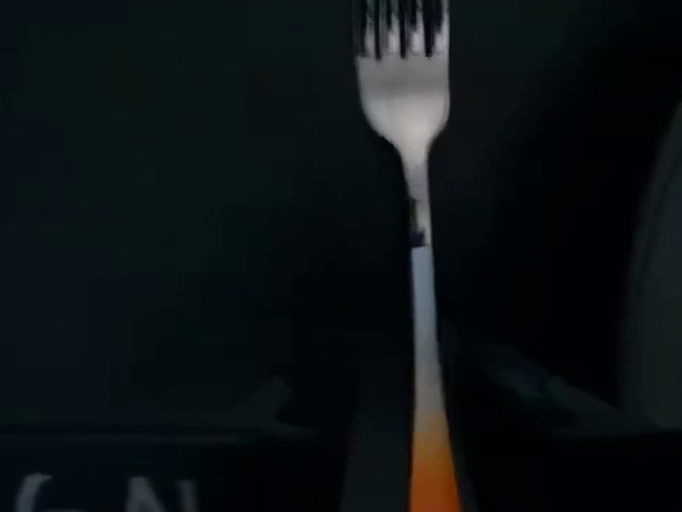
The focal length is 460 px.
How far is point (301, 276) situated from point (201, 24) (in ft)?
0.201

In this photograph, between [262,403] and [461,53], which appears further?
[461,53]

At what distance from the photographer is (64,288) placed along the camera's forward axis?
11.0cm

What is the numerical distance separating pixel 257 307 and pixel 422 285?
1.56 inches

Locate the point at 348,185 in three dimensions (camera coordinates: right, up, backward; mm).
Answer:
(2, 16, -108)

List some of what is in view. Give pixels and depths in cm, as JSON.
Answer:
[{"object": "tines", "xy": [402, 30], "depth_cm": 10.4}, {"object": "fork", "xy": [405, 114], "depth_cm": 10.5}]

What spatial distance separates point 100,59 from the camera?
10.5 cm

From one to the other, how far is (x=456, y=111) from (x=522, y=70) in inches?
0.73

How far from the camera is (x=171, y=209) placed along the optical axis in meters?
0.109

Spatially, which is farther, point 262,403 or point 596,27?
point 596,27

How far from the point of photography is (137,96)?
10.6cm

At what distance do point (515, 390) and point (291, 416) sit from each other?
3.3 cm

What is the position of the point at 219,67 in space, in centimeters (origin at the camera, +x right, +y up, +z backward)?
(-2.7, 4.3, -10.6)

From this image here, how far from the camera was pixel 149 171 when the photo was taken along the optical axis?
0.354ft

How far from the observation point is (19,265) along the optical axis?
10.9 cm

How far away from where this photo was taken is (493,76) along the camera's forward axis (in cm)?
10.6

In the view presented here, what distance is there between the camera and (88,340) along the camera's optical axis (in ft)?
0.367
